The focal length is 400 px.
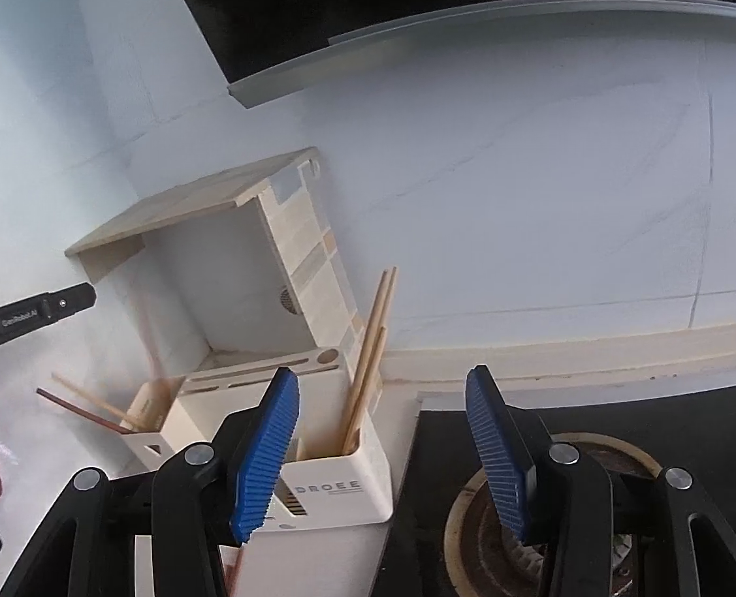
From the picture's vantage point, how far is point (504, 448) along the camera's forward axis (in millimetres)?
77

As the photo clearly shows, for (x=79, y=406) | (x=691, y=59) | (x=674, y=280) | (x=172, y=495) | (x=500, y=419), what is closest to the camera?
(x=172, y=495)

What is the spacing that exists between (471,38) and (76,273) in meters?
0.496

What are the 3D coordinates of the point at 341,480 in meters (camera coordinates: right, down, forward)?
(-0.022, 0.147, 0.303)

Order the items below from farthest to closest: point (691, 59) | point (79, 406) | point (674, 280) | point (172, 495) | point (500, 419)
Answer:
point (79, 406) > point (674, 280) > point (691, 59) > point (500, 419) > point (172, 495)

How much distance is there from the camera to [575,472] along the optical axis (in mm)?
66

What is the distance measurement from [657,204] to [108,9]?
2.219 ft

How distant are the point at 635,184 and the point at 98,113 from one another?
2.088 feet

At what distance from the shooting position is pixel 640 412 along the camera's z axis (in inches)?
13.59

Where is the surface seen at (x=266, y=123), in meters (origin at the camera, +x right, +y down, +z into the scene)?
(-0.107, -0.179, 0.380)

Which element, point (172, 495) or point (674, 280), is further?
point (674, 280)

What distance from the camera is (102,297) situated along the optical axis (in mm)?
434

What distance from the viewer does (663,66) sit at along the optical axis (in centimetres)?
23.7

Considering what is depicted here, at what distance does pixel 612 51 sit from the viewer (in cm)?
24.9

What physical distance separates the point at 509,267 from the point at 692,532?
37.1 centimetres

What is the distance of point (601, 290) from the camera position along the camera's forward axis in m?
0.381

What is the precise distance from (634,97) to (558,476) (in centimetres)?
34.9

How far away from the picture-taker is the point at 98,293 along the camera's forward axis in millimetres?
430

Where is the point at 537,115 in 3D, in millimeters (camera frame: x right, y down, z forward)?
(146, -160, 305)

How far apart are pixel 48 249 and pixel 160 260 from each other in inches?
7.32

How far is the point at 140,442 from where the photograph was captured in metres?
0.290

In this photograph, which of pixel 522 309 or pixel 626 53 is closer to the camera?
pixel 626 53

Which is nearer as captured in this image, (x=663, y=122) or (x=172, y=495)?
(x=172, y=495)
